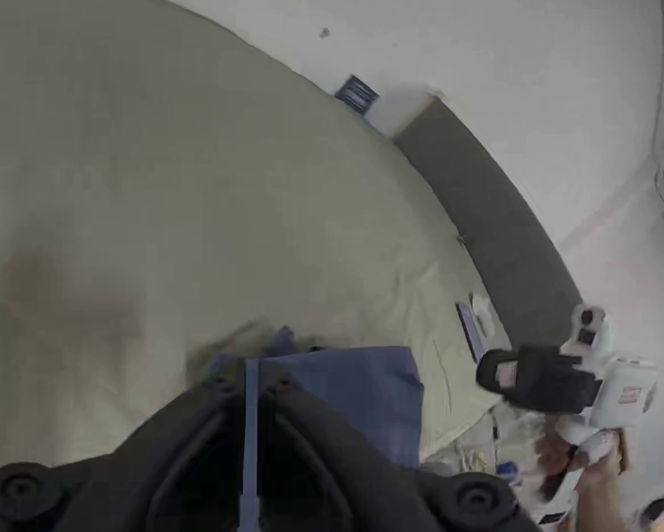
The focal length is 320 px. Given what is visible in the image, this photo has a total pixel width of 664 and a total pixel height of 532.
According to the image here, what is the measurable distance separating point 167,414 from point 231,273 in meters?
0.248

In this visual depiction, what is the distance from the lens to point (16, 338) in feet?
0.443

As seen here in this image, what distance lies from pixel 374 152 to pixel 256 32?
1.957 ft

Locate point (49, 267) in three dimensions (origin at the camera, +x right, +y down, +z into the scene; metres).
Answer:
(-0.204, 0.007, 0.172)

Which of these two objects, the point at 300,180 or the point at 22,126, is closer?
the point at 22,126

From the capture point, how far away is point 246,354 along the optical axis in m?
0.279

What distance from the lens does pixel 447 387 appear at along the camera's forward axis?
58.5 cm

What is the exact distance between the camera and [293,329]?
34.1cm

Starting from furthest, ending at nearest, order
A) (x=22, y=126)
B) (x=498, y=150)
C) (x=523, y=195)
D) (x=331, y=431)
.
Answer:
1. (x=498, y=150)
2. (x=523, y=195)
3. (x=22, y=126)
4. (x=331, y=431)

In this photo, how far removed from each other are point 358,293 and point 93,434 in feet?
1.267

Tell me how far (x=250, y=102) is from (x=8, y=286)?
0.555m

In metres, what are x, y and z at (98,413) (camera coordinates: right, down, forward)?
(-0.146, 0.105, 0.161)

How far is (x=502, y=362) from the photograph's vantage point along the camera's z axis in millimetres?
253

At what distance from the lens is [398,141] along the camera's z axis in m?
1.406

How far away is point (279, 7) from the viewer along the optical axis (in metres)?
0.847

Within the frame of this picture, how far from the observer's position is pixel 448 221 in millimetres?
1126

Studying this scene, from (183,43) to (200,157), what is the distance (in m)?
0.397

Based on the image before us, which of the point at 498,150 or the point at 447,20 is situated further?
the point at 498,150

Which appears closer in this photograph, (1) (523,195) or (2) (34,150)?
(2) (34,150)

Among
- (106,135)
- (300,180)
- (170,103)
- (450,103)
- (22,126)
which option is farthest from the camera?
(450,103)

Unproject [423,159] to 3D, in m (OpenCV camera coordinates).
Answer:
(0.404, -0.437, 1.300)

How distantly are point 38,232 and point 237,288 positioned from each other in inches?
7.57

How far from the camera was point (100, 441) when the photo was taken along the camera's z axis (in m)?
0.154
